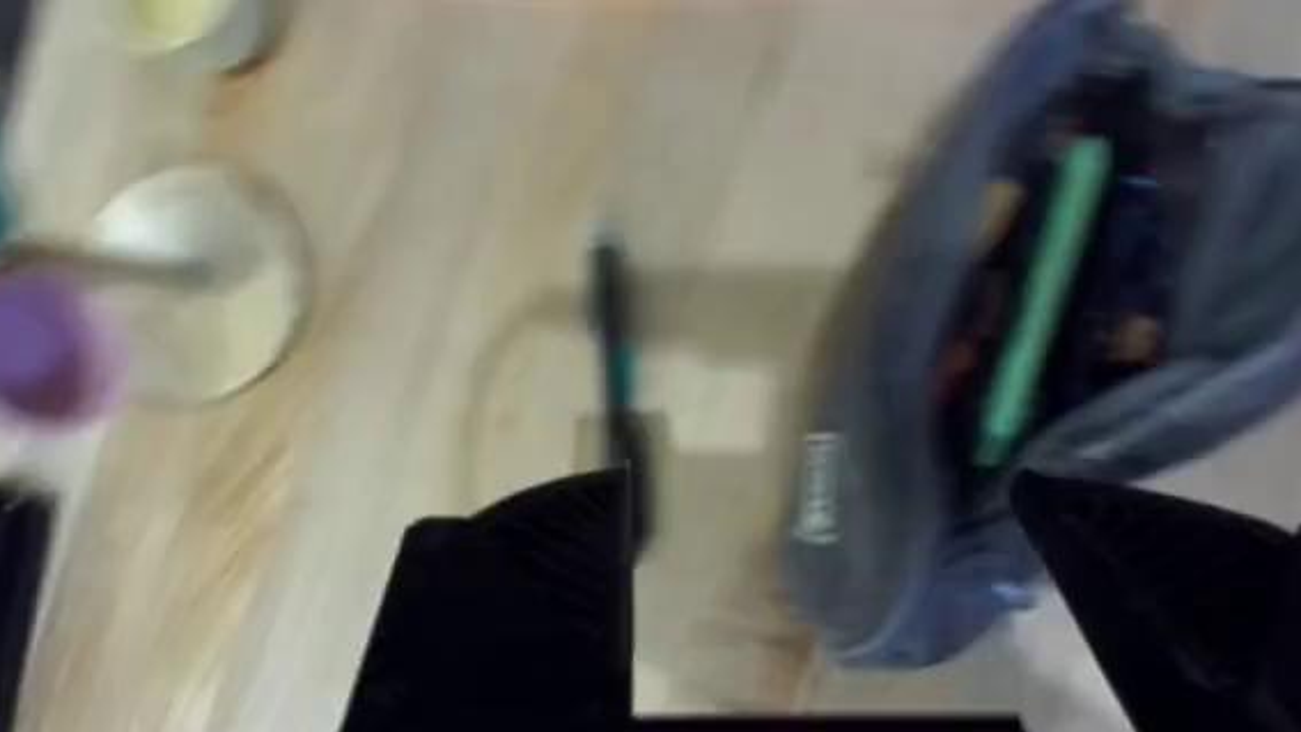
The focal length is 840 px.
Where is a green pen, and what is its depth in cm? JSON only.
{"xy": [1052, 281], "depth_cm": 27.3}
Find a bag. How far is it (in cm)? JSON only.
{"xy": [1194, 276], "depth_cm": 26.7}
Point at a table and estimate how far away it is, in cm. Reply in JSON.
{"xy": [370, 485], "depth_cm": 35.5}
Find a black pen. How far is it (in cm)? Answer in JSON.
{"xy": [616, 379], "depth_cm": 33.1}
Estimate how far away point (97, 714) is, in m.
0.38
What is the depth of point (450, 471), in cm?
34.9
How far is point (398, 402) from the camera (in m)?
0.35
